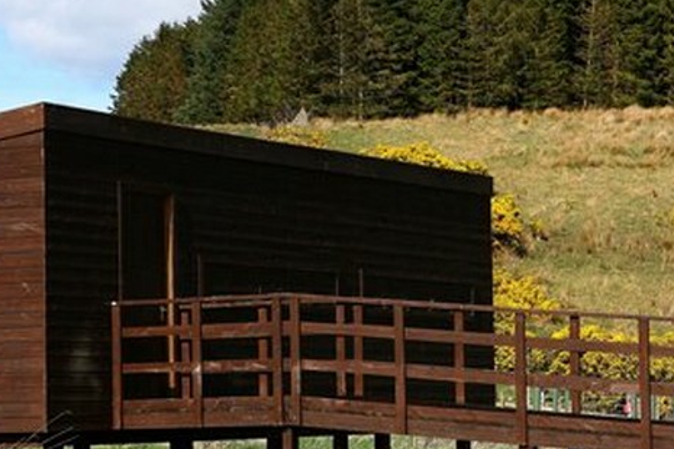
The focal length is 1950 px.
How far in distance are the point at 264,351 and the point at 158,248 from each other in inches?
88.2

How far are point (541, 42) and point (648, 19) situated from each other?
437cm

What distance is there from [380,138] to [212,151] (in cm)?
4923

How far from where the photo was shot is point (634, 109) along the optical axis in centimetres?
7496

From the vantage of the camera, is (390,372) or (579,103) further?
(579,103)

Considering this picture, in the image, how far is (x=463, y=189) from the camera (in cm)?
2760

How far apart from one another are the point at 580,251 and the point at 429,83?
26.1 meters

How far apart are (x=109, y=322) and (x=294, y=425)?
8.01ft

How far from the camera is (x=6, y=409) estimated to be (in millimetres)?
20676

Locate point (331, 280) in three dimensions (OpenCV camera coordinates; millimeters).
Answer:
(-73, 709, 24800)

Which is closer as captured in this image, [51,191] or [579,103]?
[51,191]

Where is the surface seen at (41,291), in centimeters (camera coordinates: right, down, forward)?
(-308, 70, 2047)

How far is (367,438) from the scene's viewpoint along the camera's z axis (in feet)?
98.7

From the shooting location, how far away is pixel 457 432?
1992 centimetres

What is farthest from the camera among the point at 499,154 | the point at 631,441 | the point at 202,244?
the point at 499,154

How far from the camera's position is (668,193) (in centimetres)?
5929

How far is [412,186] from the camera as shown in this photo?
2640 centimetres

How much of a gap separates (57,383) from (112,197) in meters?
2.14

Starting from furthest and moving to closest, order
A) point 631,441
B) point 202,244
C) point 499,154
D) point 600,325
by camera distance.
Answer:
point 499,154 → point 600,325 → point 202,244 → point 631,441

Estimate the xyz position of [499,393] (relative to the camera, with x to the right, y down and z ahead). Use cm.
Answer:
(309, 321, 3698)

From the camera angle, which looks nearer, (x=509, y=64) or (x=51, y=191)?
(x=51, y=191)

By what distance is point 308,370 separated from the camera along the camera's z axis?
21216 millimetres

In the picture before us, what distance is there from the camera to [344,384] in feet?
68.0
